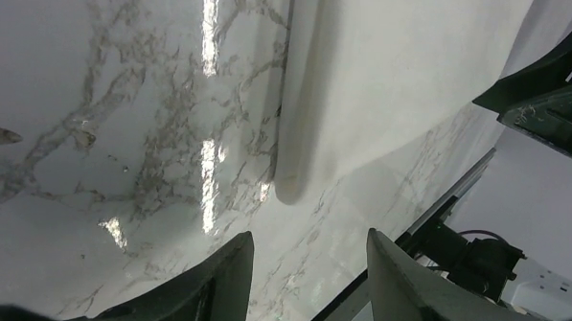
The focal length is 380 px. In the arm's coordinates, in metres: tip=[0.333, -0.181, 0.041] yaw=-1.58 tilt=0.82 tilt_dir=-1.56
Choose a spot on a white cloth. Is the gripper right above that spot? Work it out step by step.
White cloth: pixel (399, 41)
Where the gripper would land: (249, 192)
Offset right in the image ≈ 0.073 m
Offset up in the image ≈ 0.048 m
Image right, in the arm's axes = (cos(yaw), sin(yaw)) = (cos(-1.58), sin(-1.58)) = (-0.009, -1.000)
Image up, in the arm's axes = (-sin(yaw), cos(yaw)) = (1.000, -0.009)
Move = offset right × image right + offset up × image up = 0.073 × (-0.009, -1.000) + 0.048 × (1.000, -0.009) = (0.047, -0.073) m
Target = tip + move = (0.333, -0.181) + (0.047, -0.073) = (0.380, -0.254) m
Distance to move = √(0.047² + (-0.073)²) = 0.087 m
Lined up (within 0.02 m)? 0.087 ≥ 0.02, so no
